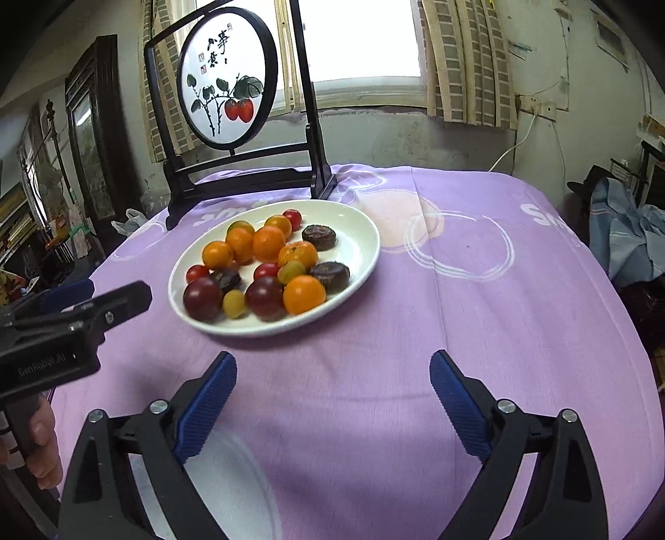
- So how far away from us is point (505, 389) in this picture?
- In this image, the depth of point (505, 389) is roughly 15.5 cm.
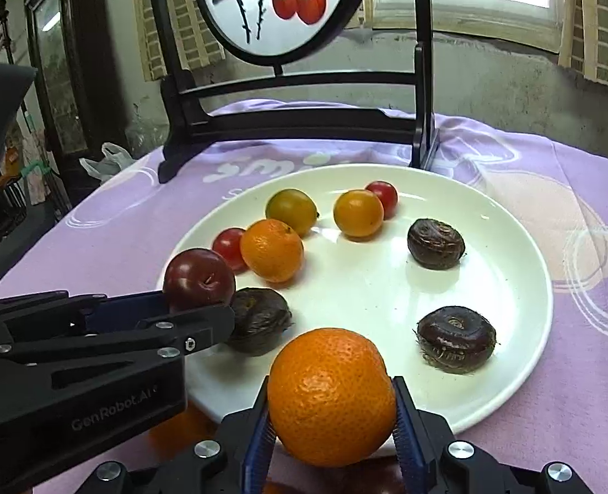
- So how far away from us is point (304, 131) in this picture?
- In this image, the depth of point (304, 131) is roughly 40.8 cm.
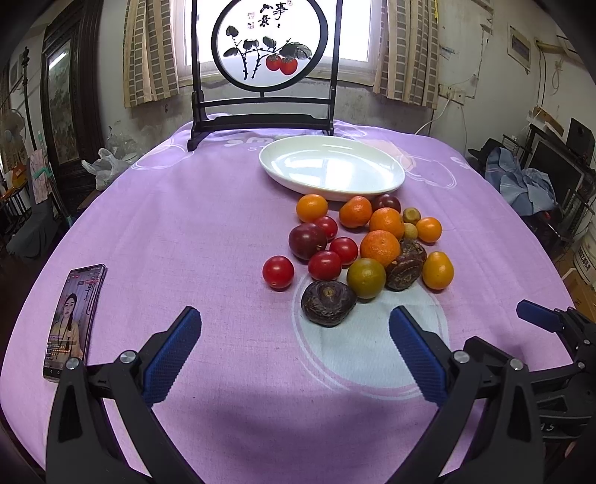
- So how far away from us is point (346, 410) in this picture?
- In this image, the depth of point (346, 410) is roughly 13.6 cm.
